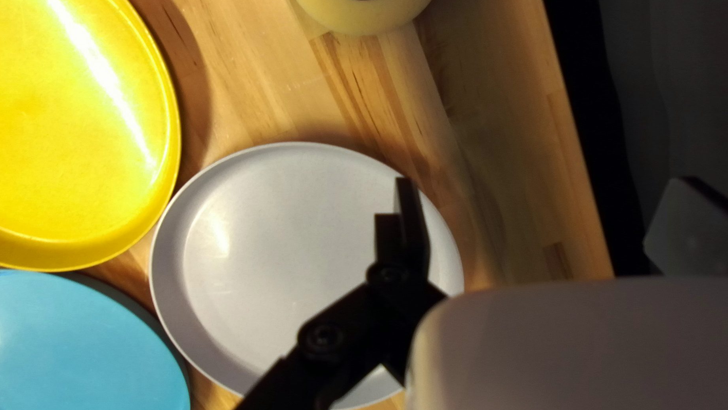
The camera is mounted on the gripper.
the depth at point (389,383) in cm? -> 38.3 centimetres.
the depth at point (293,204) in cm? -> 33.1 centimetres.
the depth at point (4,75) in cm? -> 29.8 centimetres.
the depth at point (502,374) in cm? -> 6.5 centimetres.
